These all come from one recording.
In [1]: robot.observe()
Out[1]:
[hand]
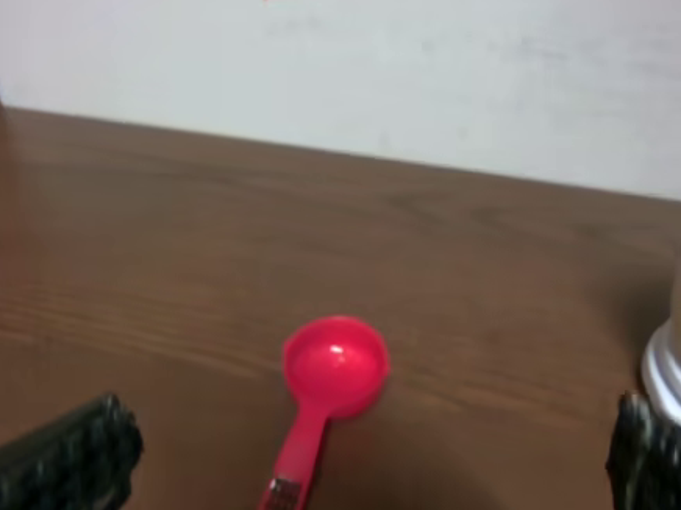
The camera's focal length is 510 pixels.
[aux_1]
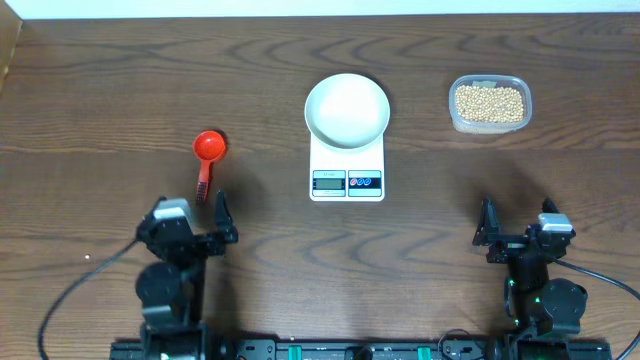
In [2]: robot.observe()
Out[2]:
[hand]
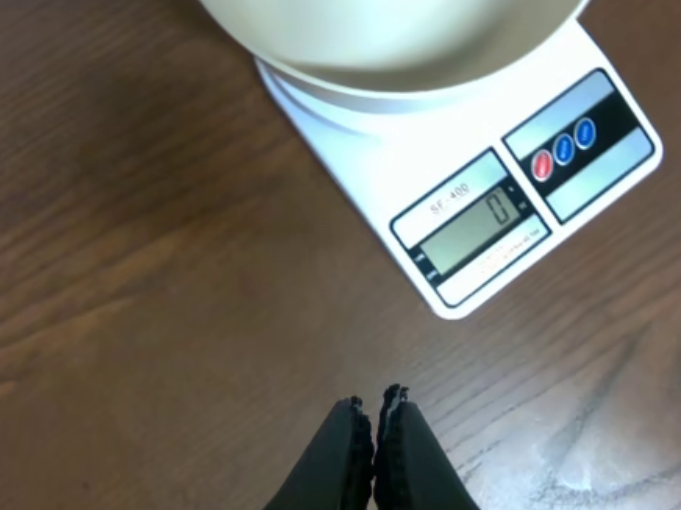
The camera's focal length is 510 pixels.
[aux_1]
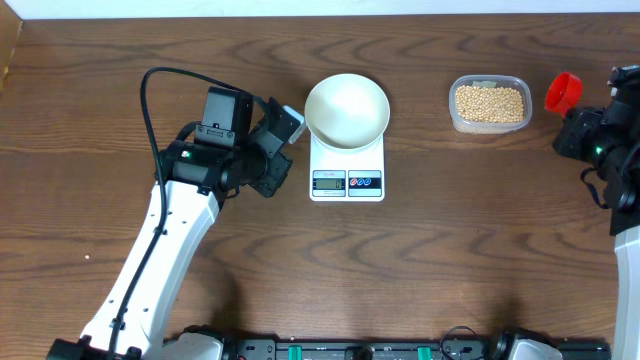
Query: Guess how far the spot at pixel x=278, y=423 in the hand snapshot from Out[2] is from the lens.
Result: 0.267 m.
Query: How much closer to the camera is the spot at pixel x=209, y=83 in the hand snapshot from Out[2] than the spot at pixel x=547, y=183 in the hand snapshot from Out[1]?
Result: 0.300 m.
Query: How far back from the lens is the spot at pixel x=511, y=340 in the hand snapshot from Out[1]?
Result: 0.373 m.
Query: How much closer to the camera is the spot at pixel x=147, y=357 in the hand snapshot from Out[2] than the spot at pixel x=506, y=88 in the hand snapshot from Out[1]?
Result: 0.262 m.
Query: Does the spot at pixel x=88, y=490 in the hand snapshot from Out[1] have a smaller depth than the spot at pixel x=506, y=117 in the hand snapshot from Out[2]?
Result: Yes.
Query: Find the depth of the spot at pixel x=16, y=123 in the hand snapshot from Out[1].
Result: 0.632 m.
